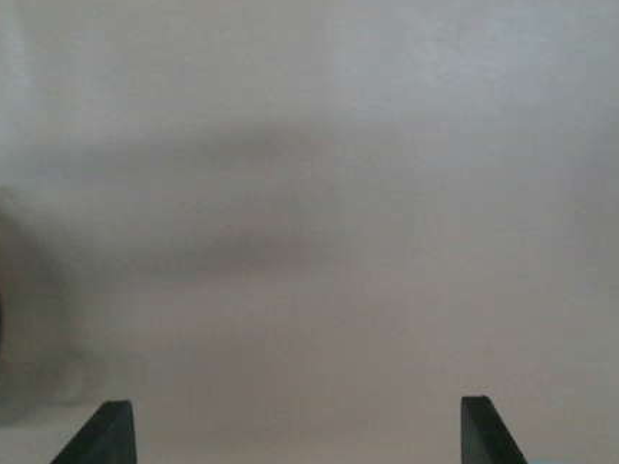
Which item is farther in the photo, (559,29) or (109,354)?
(109,354)

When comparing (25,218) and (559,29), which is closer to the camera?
(559,29)

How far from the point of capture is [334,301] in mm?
546

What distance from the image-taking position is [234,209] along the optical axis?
53.4cm

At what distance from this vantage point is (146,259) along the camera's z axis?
21.88 inches

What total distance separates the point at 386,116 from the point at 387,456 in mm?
347

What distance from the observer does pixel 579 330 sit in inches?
20.78

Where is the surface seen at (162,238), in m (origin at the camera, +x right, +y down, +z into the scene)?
(-0.142, 0.006, 0.549)

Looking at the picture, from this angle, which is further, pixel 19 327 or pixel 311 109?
pixel 19 327

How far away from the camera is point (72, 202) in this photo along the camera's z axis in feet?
1.802

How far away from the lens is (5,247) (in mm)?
567

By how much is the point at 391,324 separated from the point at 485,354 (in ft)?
0.317

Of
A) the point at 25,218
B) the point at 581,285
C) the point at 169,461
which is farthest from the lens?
the point at 169,461

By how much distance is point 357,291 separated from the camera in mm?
541

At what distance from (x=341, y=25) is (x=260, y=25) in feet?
0.240

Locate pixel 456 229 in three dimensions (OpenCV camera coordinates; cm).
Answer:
(13.8, -0.2, 51.6)

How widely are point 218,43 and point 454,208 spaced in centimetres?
26.4

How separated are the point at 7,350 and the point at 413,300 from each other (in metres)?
0.422

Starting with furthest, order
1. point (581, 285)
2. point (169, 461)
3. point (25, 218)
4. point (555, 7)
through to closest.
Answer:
point (169, 461), point (25, 218), point (581, 285), point (555, 7)

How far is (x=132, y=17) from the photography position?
0.499m

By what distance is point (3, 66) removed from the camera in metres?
0.523

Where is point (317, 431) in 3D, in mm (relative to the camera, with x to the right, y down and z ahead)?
(9, 206, 583)

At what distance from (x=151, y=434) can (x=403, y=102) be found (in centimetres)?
43.0
